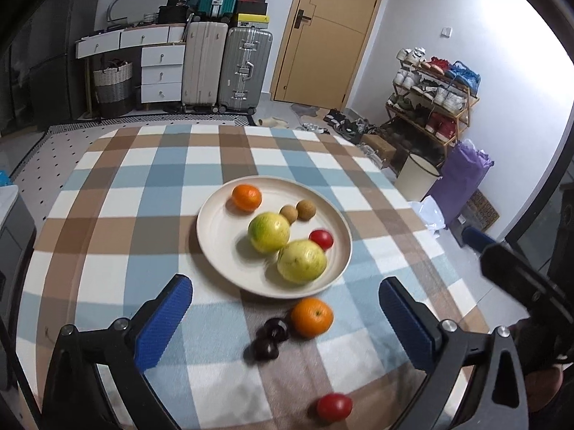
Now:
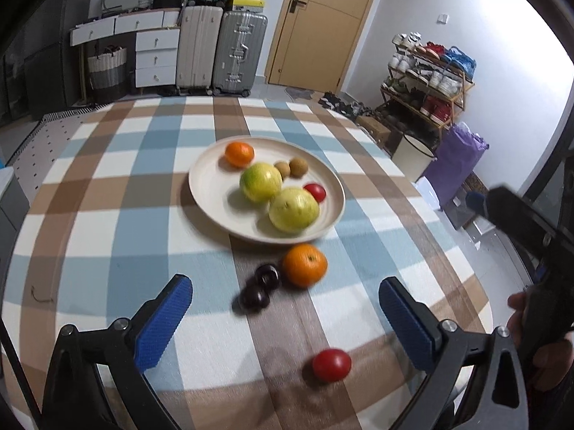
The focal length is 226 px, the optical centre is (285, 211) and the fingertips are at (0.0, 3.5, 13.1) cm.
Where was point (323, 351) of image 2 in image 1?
[326, 396]
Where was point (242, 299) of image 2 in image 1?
[252, 350]
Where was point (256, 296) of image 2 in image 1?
[266, 348]
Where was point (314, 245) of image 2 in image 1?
[320, 296]
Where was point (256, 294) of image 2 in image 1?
[266, 346]
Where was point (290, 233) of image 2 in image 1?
[298, 284]
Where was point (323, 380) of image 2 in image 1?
[326, 420]
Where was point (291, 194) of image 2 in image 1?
[299, 249]
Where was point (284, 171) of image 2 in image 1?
[292, 216]
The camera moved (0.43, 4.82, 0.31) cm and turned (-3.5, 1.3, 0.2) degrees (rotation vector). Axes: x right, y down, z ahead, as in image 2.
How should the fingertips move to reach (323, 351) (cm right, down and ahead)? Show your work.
Same point in image 1: (326, 396)
Lens distortion: too large to triangulate
Estimated depth ≈ 17.9 cm
Right of the camera ≈ 3.5 cm
Down from the camera ≈ 13.1 cm
Offset = (right, down, depth) - fingertips = (3.5, 13.1, 17.9) - (0.0, 3.5, 13.1) = (3.5, 9.6, 4.8) cm
Between the fingers? no
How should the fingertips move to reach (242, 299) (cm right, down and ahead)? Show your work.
Same point in image 1: (252, 350)
Lens distortion: too large to triangulate
Estimated depth ≈ 20.5 cm
Right of the camera ≈ -4.2 cm
Down from the camera ≈ 8.5 cm
Offset = (right, down, depth) - fingertips = (-4.2, 8.5, 20.5) - (0.0, 3.5, 13.1) = (-4.2, 5.0, 7.4) cm
Between the fingers? no
